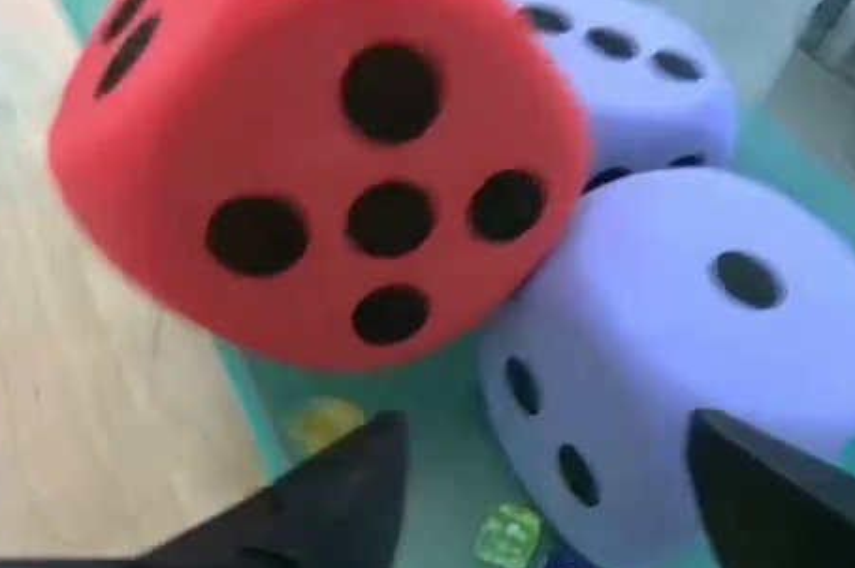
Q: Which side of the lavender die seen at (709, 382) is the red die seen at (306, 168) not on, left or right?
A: right
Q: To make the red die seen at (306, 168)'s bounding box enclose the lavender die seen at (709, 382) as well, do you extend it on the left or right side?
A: right
